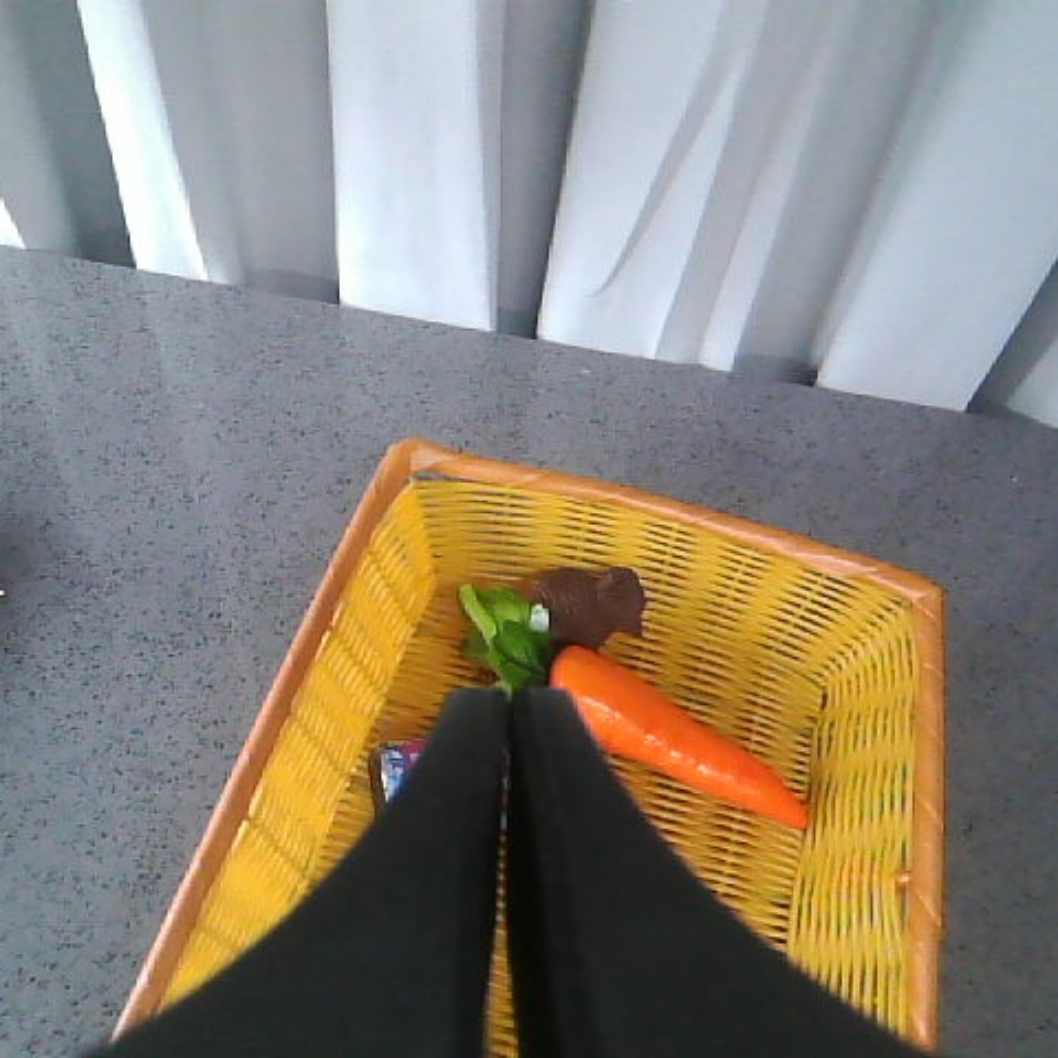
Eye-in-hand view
Once the photo is flipped left to right, which side of the frame holds the yellow basket at column 801, row 644, left or right?
A. left
B. right
Answer: A
In the picture, is moving to the yellow basket at column 801, row 644 from the centre a move towards or away from the left edge?
A. away from
B. towards
Answer: A
